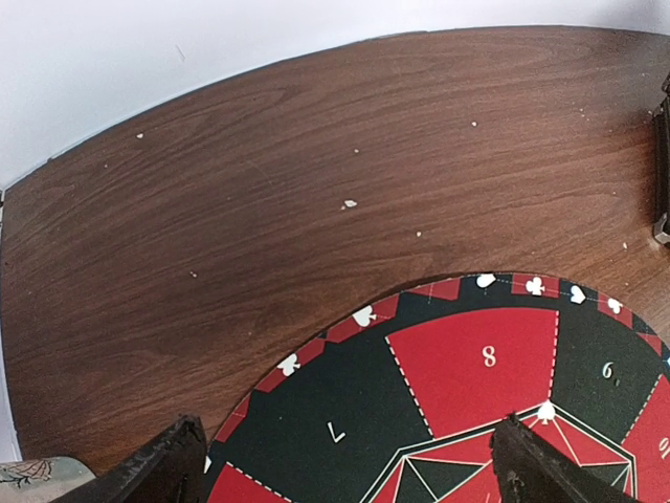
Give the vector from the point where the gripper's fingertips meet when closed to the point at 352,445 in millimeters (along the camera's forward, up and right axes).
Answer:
(114, -66, 4)

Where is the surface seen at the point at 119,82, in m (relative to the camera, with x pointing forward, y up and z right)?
(0.256, 0.171, -0.213)

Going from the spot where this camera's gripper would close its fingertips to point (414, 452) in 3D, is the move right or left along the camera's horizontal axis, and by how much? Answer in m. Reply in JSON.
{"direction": "right", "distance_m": 0.044}

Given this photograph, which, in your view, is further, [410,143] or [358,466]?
[410,143]

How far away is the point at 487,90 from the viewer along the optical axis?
29.5cm

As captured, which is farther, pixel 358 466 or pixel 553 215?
pixel 553 215

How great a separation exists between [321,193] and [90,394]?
0.25 m

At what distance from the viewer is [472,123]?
0.925 feet

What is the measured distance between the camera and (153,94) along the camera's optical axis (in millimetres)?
286

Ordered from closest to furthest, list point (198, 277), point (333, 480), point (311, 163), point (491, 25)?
point (333, 480) < point (198, 277) < point (311, 163) < point (491, 25)

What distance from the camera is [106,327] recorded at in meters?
0.23

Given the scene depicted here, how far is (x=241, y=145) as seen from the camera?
27.5cm

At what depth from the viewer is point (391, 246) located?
249 mm

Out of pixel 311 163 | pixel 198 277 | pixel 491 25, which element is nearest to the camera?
pixel 198 277

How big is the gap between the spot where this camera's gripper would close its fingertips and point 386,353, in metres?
0.13

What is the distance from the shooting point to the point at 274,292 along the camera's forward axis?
239 millimetres

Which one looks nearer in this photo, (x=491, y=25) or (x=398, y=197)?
(x=398, y=197)

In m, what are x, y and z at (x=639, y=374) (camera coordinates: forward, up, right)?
(0.214, -0.094, 0.247)

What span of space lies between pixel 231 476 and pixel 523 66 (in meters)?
0.46

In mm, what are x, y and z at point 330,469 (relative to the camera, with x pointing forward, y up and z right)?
(203, -135, -10)

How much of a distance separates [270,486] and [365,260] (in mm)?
170

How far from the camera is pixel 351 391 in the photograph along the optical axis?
218 mm

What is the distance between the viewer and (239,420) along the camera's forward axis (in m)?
0.21

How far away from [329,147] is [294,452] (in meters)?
0.23

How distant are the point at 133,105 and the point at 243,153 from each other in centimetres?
14.7

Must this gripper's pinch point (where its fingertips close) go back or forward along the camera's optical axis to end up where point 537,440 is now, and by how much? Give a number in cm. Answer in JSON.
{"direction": "back", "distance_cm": 2.1}

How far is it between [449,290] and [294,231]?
118mm
